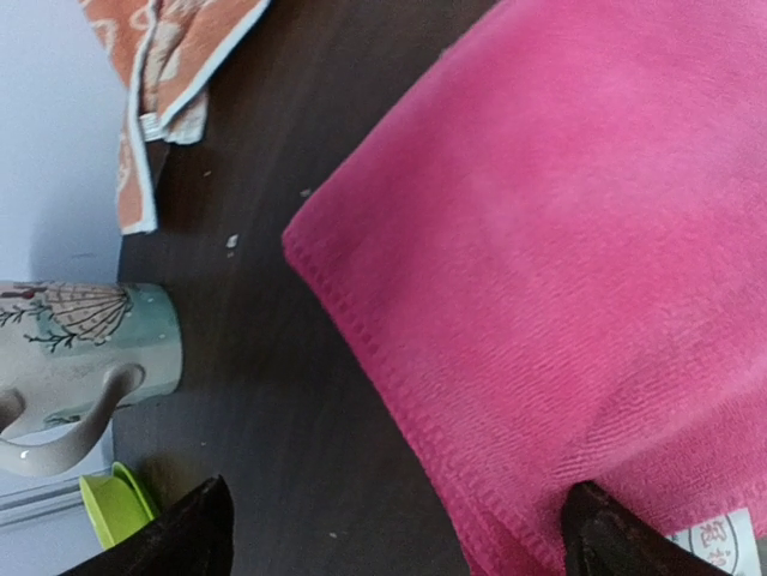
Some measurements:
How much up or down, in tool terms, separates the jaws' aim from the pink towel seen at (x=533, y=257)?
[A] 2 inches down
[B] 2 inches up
[B] 2 inches up
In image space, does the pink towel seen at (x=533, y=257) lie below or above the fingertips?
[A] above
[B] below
[A] above
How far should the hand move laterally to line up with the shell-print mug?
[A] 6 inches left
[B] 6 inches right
[A] 6 inches left
